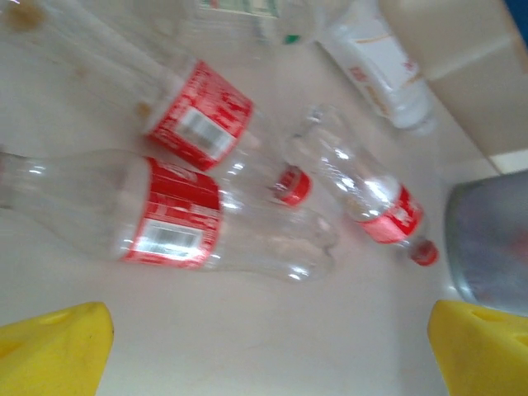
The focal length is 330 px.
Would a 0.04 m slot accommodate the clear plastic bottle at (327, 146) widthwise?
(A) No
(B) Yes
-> (A)
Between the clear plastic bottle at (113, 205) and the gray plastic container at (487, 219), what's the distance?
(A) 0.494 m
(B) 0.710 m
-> (A)
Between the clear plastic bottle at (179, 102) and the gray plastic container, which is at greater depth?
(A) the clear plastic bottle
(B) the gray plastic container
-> (B)
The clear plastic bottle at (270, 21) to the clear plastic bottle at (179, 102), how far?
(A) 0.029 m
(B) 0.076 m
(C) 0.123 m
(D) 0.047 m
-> (C)
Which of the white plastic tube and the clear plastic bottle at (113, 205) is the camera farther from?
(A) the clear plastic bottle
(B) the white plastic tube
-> (B)
